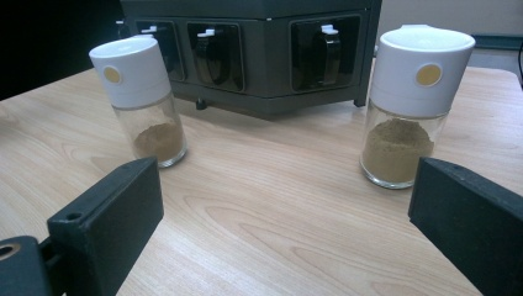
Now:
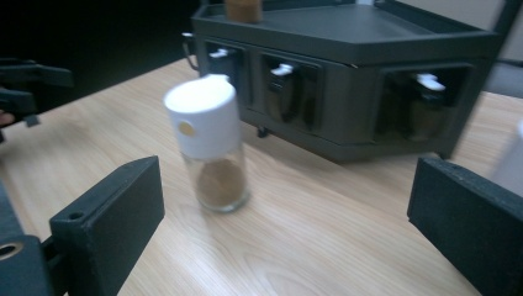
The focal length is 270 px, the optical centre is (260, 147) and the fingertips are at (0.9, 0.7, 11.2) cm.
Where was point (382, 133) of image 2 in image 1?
[301, 83]
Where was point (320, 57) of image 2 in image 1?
[236, 17]
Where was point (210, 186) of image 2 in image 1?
[147, 143]
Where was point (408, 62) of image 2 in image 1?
[310, 14]
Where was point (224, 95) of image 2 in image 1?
[148, 45]
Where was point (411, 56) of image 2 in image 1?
[311, 8]
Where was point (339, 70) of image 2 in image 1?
[254, 26]
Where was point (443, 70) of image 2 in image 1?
[340, 21]
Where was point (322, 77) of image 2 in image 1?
[240, 35]
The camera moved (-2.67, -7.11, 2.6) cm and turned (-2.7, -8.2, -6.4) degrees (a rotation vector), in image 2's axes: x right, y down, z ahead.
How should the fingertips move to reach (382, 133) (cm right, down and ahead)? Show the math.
Match in image 1: (301, 83)
Lens distortion: small
Without the rotation = (301, 83) rotated by (2.7, 8.2, 6.4) degrees = (350, 74)
Disparity in y = 74 - 133 = -59 px
Pixels from centre = 74 - 147 = -73 px
Depth = (focal length × move down - pixels from centre × move ahead) / disparity = (270 × (-7.11) - (-73) × 2.6) / (-59) = (-1919.7 - (-189.8)) / (-59) = -1729.9 / (-59) = 29.3 cm
Right of the camera ≈ 13.4 cm
Down from the camera ≈ -1.5 cm
From the fingertips = (right, down, depth) - fingertips = (13.4, -1.5, 29.3) - (0.9, 0.7, 11.2) = (12.5, -2.2, 18.1) cm
Between the fingers? no
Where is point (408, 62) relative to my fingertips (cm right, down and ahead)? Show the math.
Match in image 1: (310, 14)
Lens distortion: small
Without the rotation = (310, 14) rotated by (2.7, 8.2, 6.4) degrees = (370, 1)
Disparity in y = 1 - 62 = -61 px
Pixels from centre = 1 - 147 = -146 px
Depth = (focal length × move down - pixels from centre × move ahead) / disparity = (270 × (-7.11) - (-146) × 2.6) / (-61) = (-1919.7 - (-379.6)) / (-61) = -1540.1 / (-61) = 25.2 cm
Right of the camera ≈ 14.0 cm
Down from the camera ≈ -8.1 cm
From the fingertips = (right, down, depth) - fingertips = (14.0, -8.1, 25.2) - (0.9, 0.7, 11.2) = (13.1, -8.8, 14.0) cm
Between the fingers? no
